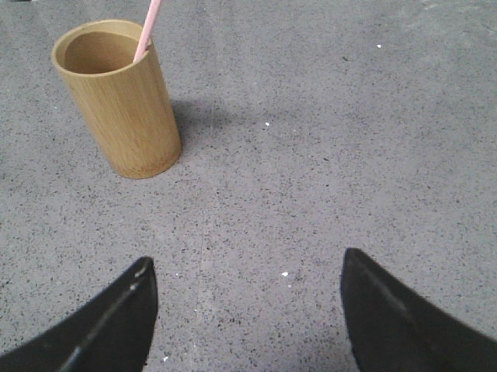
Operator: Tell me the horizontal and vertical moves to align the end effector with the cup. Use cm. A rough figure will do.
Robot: left 10 centimetres, then up 3 centimetres
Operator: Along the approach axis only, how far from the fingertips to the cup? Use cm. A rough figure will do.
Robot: 20 centimetres
